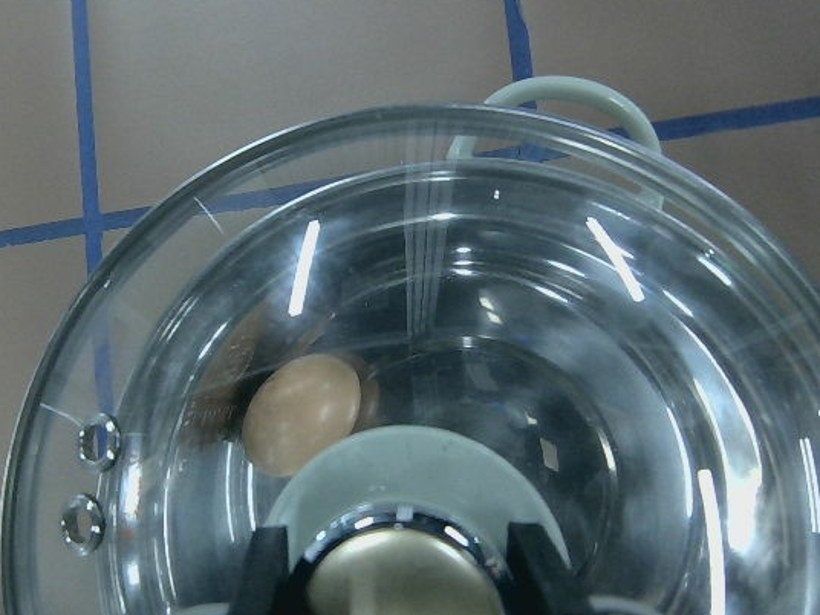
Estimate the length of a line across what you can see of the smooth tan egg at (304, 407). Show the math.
True size ≈ 5.1 cm
Endpoints: (247, 449), (354, 371)
Size in pixels = sqrt((354 - 247)^2 + (449 - 371)^2) = 132 px
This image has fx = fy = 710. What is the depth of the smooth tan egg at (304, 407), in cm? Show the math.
Depth = focal length * true size / size in pixels = 710 * 5.1 / 132 = 27.4 cm
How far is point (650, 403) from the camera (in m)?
0.24
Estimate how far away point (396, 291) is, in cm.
25.3
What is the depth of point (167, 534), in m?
0.24
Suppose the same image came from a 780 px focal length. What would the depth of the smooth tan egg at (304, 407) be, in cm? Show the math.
Depth = focal length * true size / size in pixels = 780 * 5.1 / 132 = 30.1 cm
